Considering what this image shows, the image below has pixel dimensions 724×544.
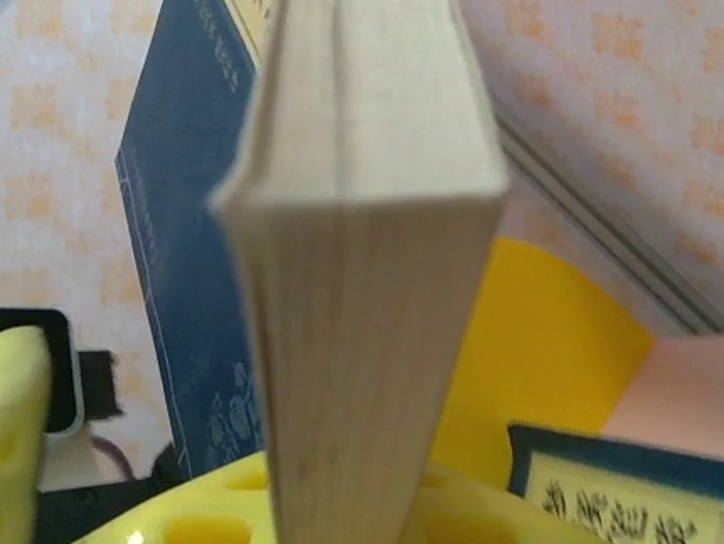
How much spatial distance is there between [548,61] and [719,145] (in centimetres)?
16.9

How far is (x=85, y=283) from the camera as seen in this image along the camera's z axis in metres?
0.656

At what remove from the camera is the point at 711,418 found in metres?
0.247

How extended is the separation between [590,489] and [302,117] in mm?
224

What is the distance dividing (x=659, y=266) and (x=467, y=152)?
80.1cm

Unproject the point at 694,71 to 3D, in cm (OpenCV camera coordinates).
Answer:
(26.1, -15.7, 51.3)

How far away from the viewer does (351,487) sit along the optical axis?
0.055 meters

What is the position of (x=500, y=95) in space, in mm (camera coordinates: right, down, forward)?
(153, -196, 723)

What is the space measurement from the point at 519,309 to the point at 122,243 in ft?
1.611

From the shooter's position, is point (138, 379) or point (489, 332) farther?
point (138, 379)

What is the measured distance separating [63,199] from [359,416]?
680mm

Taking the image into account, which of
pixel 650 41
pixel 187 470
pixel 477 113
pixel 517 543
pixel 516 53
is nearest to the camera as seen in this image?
pixel 477 113

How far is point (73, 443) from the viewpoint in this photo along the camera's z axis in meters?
0.197

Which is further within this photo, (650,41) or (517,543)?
(650,41)

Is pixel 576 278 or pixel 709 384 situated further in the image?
pixel 576 278

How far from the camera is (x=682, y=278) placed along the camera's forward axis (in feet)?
2.552

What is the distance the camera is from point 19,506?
9.0 cm

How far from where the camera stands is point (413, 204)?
0.044 m

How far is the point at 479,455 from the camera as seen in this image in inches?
10.87

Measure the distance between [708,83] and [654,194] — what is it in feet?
0.602

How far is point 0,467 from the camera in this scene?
0.087 meters

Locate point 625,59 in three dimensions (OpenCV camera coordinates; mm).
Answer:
(223, -180, 554)

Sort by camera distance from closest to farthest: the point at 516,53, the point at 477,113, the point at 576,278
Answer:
the point at 477,113 → the point at 576,278 → the point at 516,53
